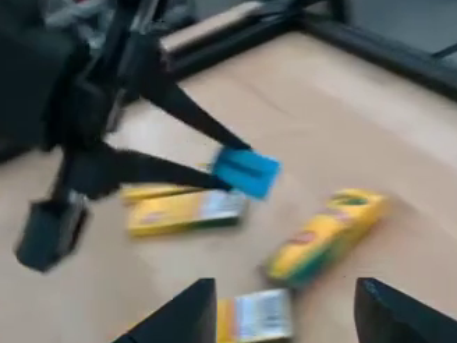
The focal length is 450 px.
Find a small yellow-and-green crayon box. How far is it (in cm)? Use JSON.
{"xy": [333, 230], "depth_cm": 29.7}
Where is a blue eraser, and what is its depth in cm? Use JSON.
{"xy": [247, 169], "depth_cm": 24.5}
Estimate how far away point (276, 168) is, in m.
0.24
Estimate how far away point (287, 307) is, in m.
0.29
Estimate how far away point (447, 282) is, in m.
0.27
